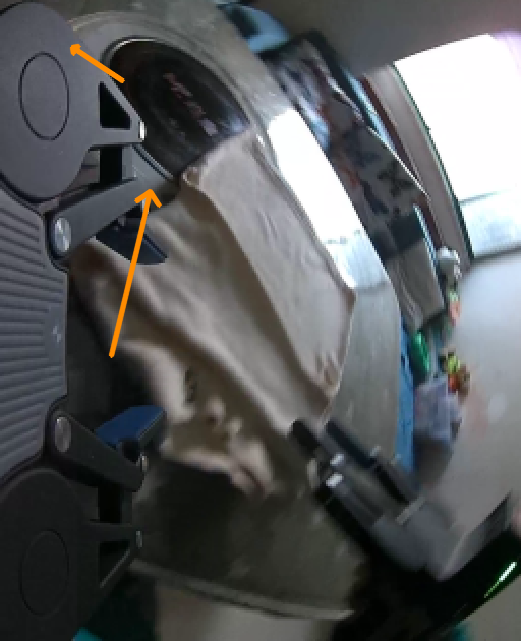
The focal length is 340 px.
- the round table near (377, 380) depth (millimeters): 551
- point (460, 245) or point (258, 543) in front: point (258, 543)
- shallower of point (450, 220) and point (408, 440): point (408, 440)
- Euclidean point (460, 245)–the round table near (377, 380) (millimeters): 2956
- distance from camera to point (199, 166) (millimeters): 277
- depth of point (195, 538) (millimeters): 189
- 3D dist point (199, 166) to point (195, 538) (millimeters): 296
